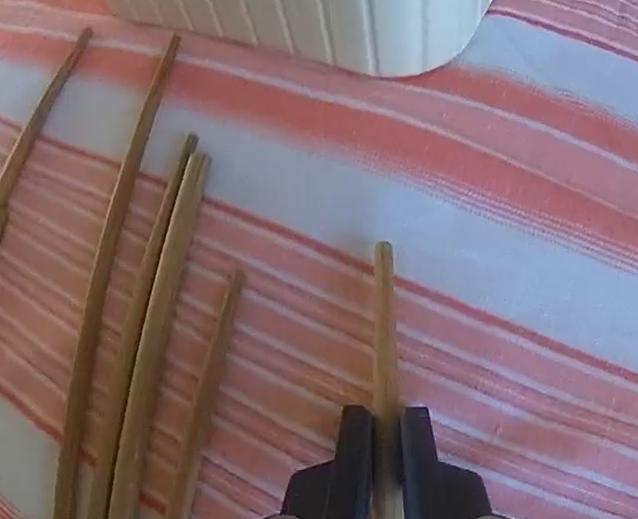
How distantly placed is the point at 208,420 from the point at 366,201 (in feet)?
0.237

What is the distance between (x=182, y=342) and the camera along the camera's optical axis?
142 millimetres

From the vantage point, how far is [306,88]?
0.559ft

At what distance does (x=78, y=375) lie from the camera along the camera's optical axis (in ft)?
0.467

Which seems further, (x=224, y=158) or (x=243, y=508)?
(x=224, y=158)

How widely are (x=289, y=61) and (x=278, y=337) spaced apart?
3.70 inches

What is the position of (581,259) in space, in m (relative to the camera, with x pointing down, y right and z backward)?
(0.000, 0.069, -0.133)

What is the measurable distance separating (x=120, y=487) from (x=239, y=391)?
41 mm

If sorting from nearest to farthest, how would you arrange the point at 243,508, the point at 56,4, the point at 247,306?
the point at 243,508
the point at 247,306
the point at 56,4

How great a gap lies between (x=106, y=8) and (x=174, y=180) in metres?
0.113

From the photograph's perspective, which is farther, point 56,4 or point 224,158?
point 56,4

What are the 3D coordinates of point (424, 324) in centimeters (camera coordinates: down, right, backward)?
(1.6, 2.6, -13.4)

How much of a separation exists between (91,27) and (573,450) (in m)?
0.235

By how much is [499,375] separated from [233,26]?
0.461ft

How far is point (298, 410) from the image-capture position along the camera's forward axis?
13.1 cm

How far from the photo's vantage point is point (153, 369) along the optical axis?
0.453 ft

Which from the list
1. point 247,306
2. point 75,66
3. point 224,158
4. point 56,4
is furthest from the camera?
point 56,4

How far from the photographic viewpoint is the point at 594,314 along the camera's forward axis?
0.415 ft

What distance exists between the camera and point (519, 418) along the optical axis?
4.75 inches

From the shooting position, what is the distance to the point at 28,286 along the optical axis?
159mm

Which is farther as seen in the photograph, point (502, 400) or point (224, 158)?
point (224, 158)

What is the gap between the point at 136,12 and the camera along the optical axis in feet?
0.637

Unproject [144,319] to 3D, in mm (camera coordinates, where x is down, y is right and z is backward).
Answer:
(16, -49, -146)
